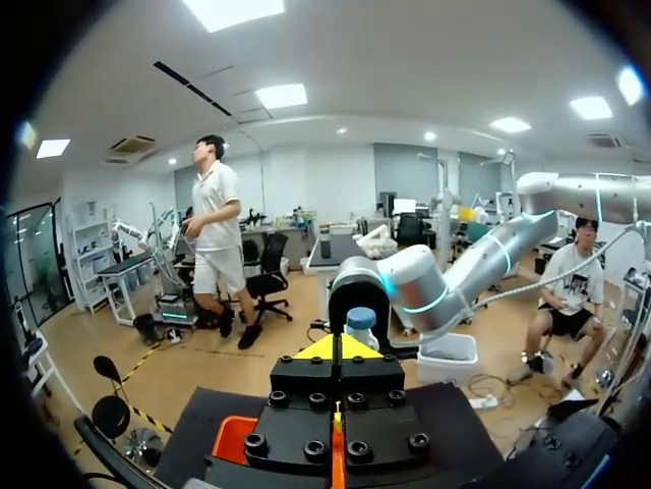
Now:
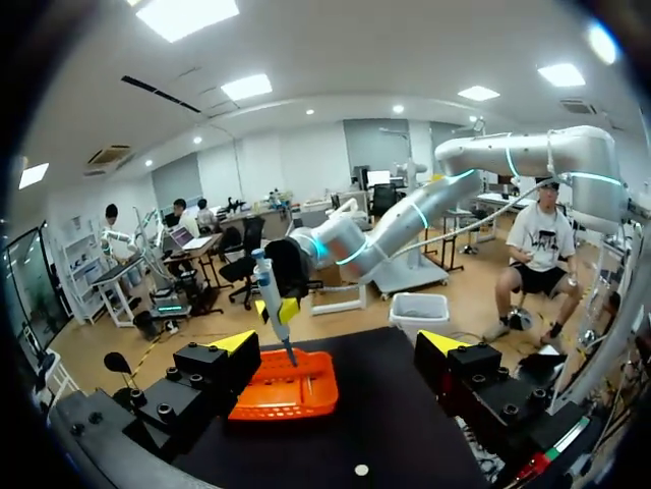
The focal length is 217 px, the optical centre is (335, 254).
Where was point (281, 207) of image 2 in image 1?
[303, 226]
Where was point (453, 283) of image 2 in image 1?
[476, 322]
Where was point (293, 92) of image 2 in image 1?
[327, 107]
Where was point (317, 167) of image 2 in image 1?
[343, 189]
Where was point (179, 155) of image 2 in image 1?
hidden
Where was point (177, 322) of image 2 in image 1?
[180, 331]
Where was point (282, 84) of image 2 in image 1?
[317, 96]
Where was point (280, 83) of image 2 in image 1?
[316, 95]
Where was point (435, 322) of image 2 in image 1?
[463, 365]
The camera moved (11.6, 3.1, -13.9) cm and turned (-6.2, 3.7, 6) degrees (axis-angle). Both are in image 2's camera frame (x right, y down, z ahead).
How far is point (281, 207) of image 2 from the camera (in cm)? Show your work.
Same point in image 1: (303, 226)
Lens distortion: small
Without the rotation = (303, 226) rotated by (6.2, -3.7, -6) degrees = (284, 206)
Disparity in x = 284 - 281 = 3 px, too small to triangulate
Depth by eye ~ 362.3 cm
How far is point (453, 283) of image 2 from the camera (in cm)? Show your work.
Same point in image 1: (476, 322)
Lens distortion: too large to triangulate
Depth by eye ~ 212.8 cm
